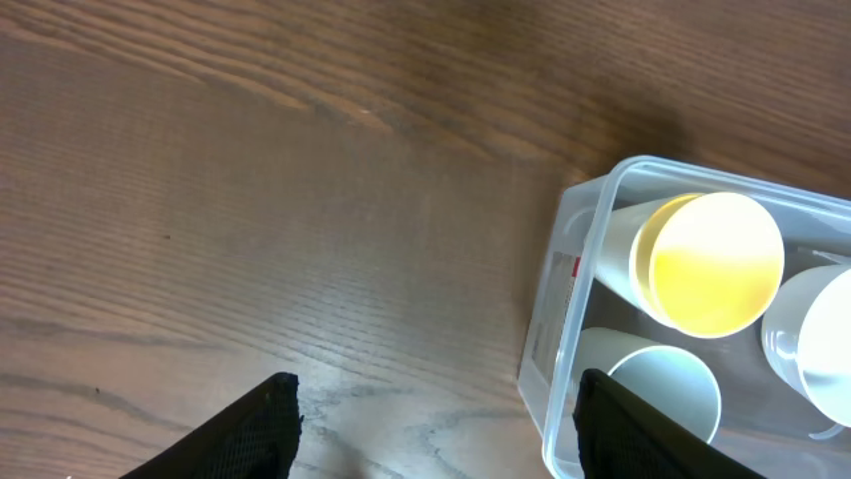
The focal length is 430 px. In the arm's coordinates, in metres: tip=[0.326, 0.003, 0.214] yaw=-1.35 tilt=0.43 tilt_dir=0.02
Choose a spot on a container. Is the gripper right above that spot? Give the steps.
Container: pixel (769, 418)
Going straight down, the gripper lands at: (399, 273)
Gap right in the picture ≈ 0.303 m
Gap up in the picture ≈ -0.118 m
Picture right, in the arm's axes = (cos(yaw), sin(yaw)) = (cos(-1.35), sin(-1.35)) = (0.219, -0.976)
Picture up, in the arm's axes = (-sin(yaw), cos(yaw)) = (0.976, 0.219)
Move = gap right × picture right + gap up × picture up = 0.303 × (0.219, -0.976) + (-0.118) × (0.976, 0.219) = (-0.049, -0.322) m
Target = tip + move = (0.326, 0.003) + (-0.049, -0.322) = (0.277, -0.319) m
Distance to move = √((-0.049)² + (-0.322)²) = 0.326 m
Lined up (within 0.02 m)? 0.326 ≥ 0.02, so no
